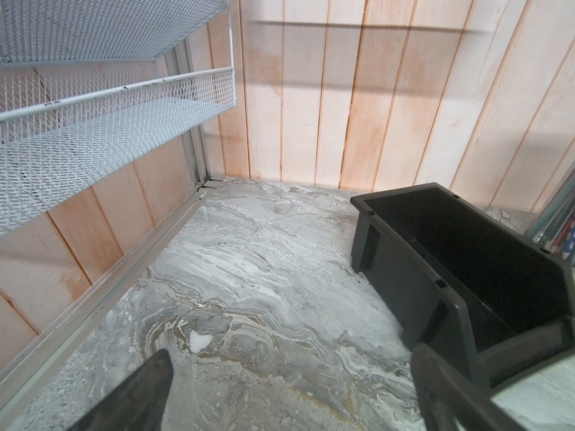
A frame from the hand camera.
Taking point (x=296, y=333) as the closer one, how much farther is point (x=321, y=179) (mm)? Roughly is fine.
266mm
Taking point (x=278, y=299) as the closer one, how much farther is point (x=316, y=222) (mm)? Roughly is fine.
108mm
Taking point (x=276, y=380) as the closer one, how much farther is point (x=549, y=219) (mm)? Roughly is fine.
114mm
Please tell me the depth of point (x=302, y=309) as seen from the camera. Use mm. Roughly is fine.
246mm
How far apart, point to point, are point (x=302, y=309) and point (x=296, y=333) (mm)? Roughly is fine.
25mm
How long would a straight line from point (x=316, y=222) to point (x=276, y=380) be (mm)? Roughly is fine.
212mm
